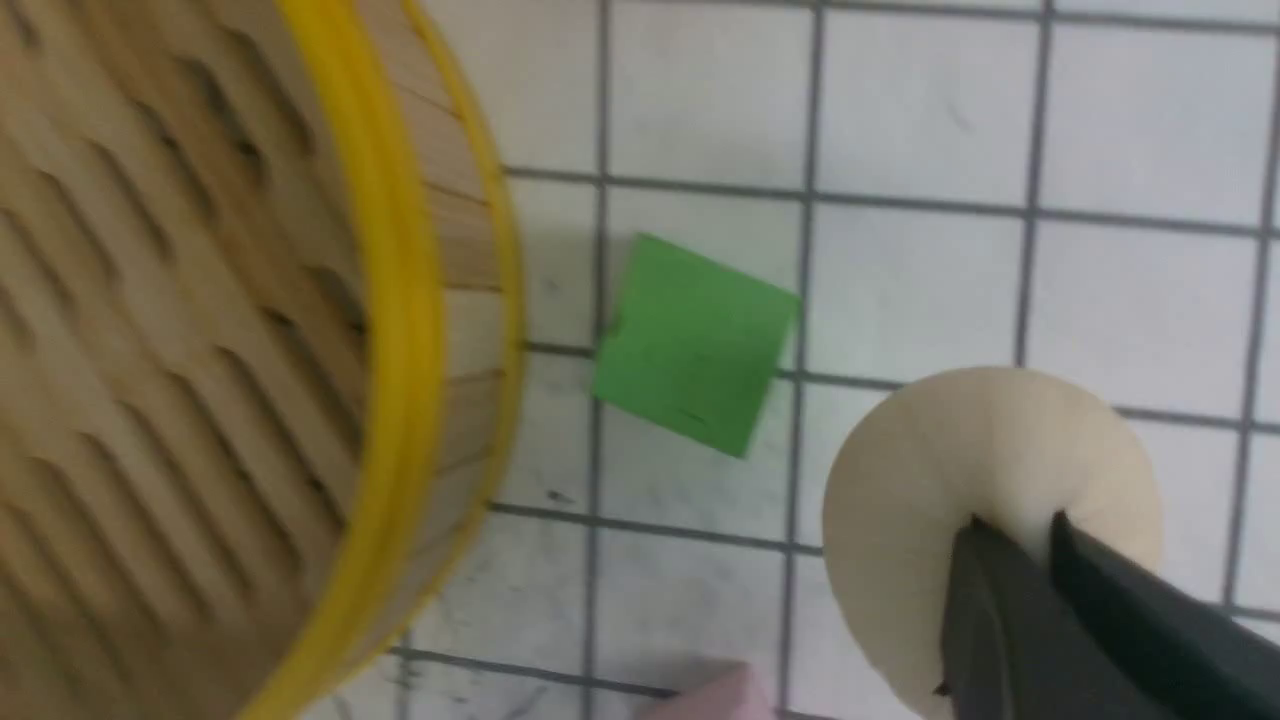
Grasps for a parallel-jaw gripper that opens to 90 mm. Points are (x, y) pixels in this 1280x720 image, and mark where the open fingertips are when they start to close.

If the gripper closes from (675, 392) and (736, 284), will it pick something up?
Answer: No

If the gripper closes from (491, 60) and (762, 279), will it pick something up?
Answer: No

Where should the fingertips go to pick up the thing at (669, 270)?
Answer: [[643, 448], [771, 224]]

